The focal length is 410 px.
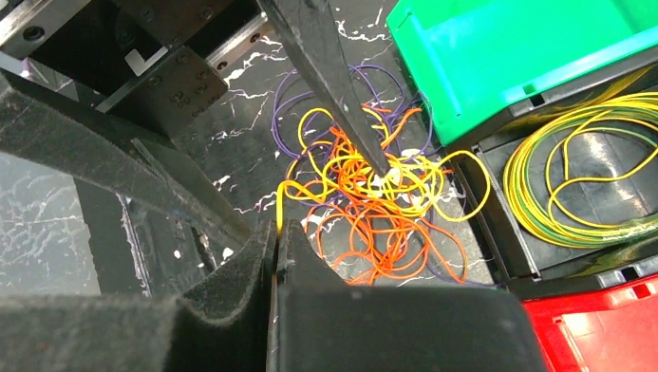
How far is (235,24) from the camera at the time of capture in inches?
6.84

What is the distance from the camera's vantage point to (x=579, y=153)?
0.33 metres

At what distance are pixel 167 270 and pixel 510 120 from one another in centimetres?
32.6

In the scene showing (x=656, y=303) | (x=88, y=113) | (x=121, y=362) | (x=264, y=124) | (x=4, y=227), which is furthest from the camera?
(x=4, y=227)

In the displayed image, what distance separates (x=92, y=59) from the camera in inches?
5.57

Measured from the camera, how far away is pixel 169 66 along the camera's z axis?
0.501 ft

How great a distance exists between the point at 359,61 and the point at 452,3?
91mm

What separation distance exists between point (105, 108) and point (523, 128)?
10.79 inches

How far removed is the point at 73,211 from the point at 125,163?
36.3 centimetres

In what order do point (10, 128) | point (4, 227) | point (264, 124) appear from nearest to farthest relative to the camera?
point (10, 128) < point (264, 124) < point (4, 227)

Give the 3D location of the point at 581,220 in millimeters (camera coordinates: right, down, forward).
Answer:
(186, 25, 316)

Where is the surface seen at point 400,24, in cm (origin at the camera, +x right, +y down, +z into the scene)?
(5.7, -13.1, 33.6)

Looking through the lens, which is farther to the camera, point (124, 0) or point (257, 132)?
point (257, 132)

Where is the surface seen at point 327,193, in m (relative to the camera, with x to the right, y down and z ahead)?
(-0.003, 0.006, 0.367)

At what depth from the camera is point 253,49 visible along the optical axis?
0.41 meters

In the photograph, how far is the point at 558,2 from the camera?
34.6 centimetres

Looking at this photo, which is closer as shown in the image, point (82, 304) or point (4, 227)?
point (82, 304)

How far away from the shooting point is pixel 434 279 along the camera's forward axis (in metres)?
0.34

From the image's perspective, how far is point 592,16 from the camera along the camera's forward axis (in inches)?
13.33

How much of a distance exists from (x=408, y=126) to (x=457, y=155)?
2.44 inches

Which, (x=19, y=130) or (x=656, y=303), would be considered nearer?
(x=19, y=130)

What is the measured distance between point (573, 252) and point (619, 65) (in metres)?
0.14

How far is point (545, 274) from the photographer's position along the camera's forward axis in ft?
1.04
